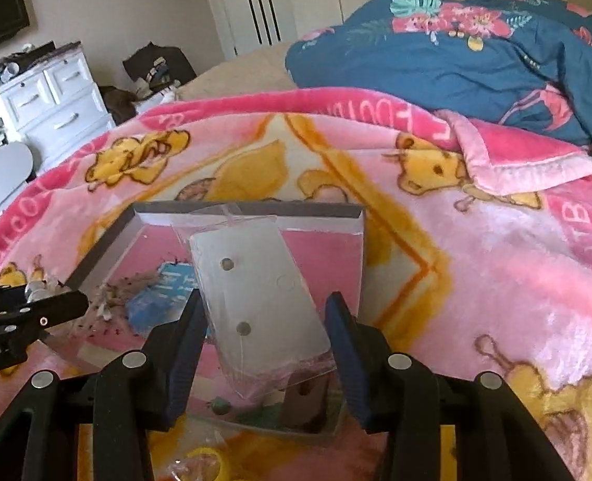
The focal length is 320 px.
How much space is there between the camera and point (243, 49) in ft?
9.799

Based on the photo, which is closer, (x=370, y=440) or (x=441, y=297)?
(x=370, y=440)

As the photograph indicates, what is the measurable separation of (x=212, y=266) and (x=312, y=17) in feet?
8.724

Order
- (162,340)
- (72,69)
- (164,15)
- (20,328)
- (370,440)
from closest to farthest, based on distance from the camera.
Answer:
(162,340)
(20,328)
(370,440)
(72,69)
(164,15)

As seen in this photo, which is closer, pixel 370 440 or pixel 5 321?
pixel 5 321

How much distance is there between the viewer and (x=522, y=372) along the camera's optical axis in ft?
0.629

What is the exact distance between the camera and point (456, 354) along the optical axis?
22.1 cm

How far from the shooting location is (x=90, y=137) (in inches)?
50.80

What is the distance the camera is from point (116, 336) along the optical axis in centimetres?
26.5

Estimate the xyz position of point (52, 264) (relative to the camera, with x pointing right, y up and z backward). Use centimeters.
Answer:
(-35.5, -4.3, -37.1)

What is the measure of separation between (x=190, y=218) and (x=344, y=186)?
200 mm

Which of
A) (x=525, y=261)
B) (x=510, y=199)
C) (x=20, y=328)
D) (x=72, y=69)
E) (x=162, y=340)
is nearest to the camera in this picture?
(x=162, y=340)

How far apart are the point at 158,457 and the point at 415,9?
0.735 meters

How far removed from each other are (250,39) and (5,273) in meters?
3.339

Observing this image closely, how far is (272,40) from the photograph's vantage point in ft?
9.354

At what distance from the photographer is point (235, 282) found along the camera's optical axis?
12.8cm

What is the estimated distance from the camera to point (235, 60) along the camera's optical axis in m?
1.269

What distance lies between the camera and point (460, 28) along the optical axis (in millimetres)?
379

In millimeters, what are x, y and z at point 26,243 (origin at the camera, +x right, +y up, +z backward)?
(-466, -14, -412)

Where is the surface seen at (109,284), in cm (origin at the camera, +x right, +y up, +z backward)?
(-19.2, -4.9, -29.1)

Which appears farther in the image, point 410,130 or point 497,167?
point 410,130

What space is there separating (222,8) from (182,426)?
360.2 cm

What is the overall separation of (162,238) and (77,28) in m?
1.966
